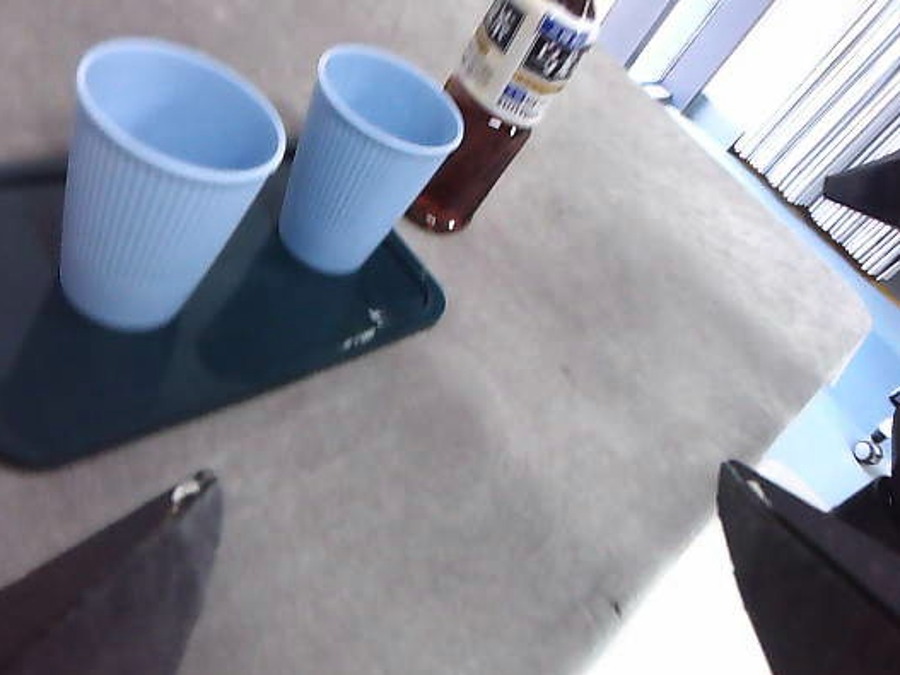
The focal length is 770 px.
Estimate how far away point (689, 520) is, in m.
0.485
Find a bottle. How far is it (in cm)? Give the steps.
Pixel: (537, 31)
Edge pixels: (463, 59), (542, 112)
Span in pixels = √((542 − 463)² + (112 − 59)²) = 95 px
Real span ≈ 6.0 cm
Depth = focal length × real span ÷ span in pixels = 770 × 6.0 ÷ 95 = 48.6 cm
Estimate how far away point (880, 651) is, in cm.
8.0
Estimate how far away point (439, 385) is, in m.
0.456
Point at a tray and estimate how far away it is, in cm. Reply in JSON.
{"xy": [55, 387], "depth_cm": 33.3}
